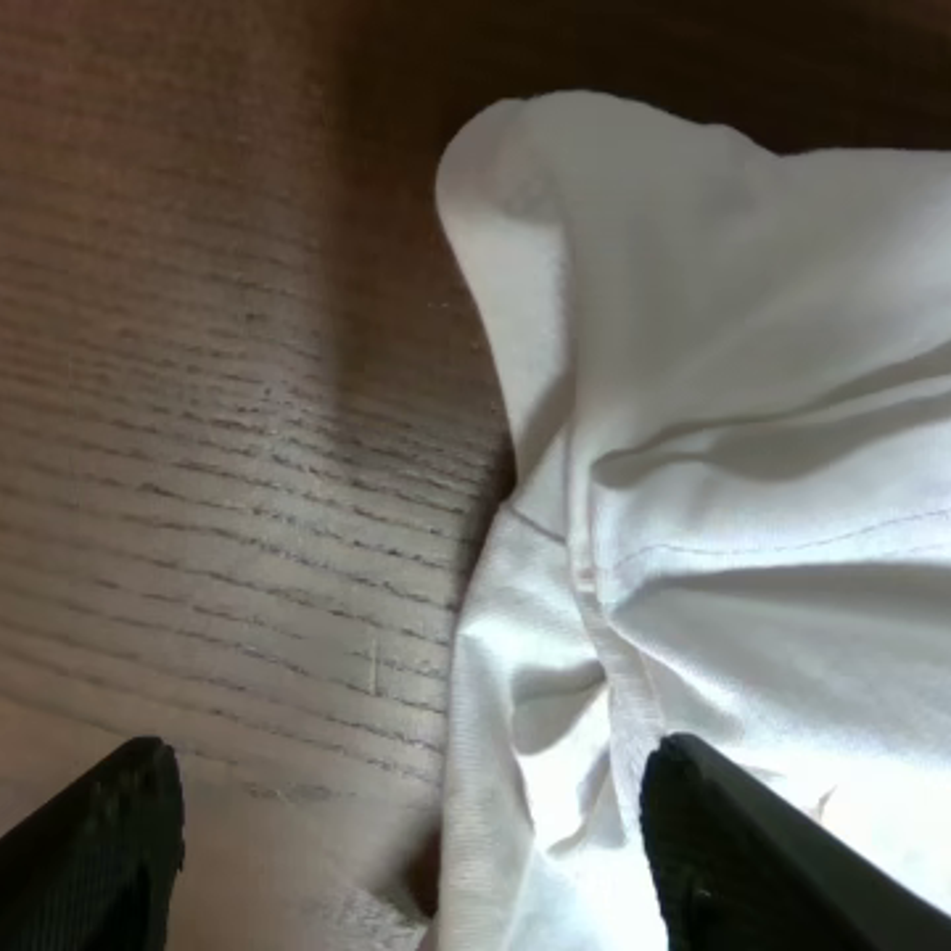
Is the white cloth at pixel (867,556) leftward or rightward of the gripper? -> right
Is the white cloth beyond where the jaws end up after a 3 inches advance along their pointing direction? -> No.
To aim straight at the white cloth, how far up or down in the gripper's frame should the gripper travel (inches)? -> 0.1 up
